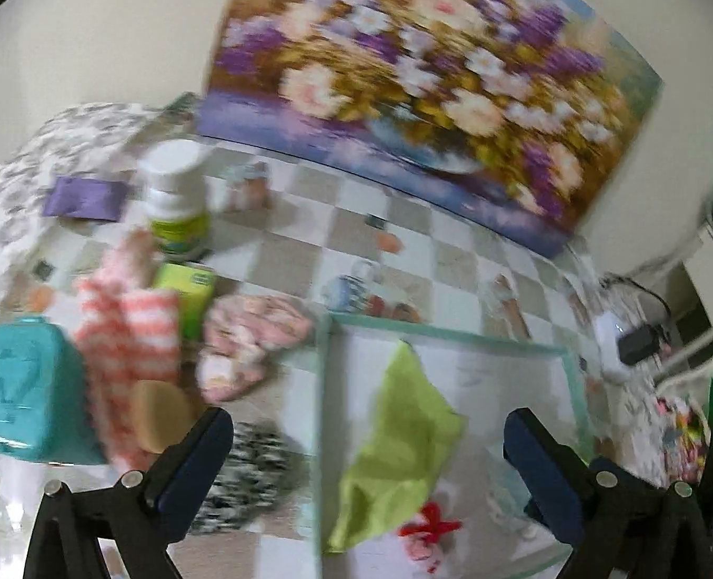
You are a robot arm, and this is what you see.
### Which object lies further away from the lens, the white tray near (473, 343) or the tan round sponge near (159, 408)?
white tray

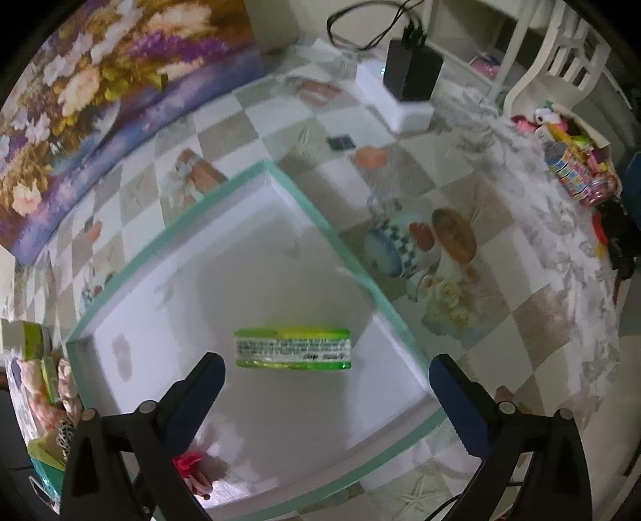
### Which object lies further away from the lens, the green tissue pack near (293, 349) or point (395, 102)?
point (395, 102)

